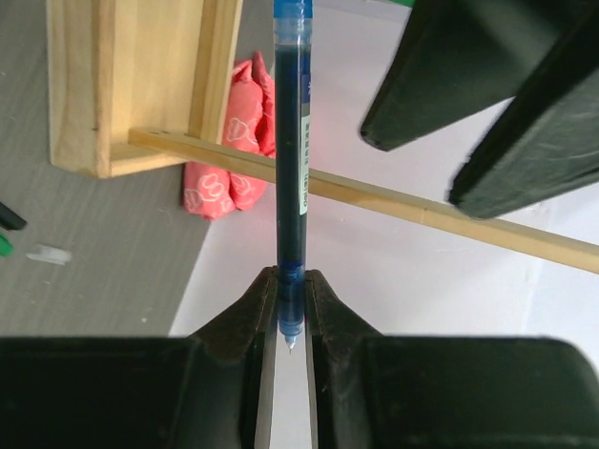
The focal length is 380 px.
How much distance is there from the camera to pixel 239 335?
3.11 inches

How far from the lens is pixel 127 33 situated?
1.223 feet

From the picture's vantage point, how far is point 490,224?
34.3cm

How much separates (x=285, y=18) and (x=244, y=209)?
2.014ft

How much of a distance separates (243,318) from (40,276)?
366 mm

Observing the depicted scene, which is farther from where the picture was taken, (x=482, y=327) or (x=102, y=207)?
(x=482, y=327)

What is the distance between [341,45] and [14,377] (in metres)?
0.859

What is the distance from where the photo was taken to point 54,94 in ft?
1.031

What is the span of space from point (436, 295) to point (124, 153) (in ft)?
1.813

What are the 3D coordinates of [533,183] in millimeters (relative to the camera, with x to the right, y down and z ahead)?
(55, -10, 88)

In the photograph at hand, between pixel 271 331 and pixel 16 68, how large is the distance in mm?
324

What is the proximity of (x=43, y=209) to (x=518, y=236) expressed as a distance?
1.429 feet

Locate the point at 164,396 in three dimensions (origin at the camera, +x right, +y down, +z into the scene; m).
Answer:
(-0.011, 0.014, 0.030)

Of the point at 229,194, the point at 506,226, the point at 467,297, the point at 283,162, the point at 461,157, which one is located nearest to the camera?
the point at 283,162

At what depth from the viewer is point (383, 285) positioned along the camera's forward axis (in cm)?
68.2

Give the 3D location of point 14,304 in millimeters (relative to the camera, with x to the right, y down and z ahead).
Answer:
(-266, 75, 343)

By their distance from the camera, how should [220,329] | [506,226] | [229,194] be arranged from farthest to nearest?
[229,194] → [506,226] → [220,329]

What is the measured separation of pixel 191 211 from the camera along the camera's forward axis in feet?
1.841

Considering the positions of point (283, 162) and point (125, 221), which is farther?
point (125, 221)

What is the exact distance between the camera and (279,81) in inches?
3.76

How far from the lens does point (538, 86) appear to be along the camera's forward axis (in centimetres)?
7.7

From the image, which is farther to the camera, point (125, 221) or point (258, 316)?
point (125, 221)

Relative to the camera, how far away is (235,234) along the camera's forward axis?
72.7 cm
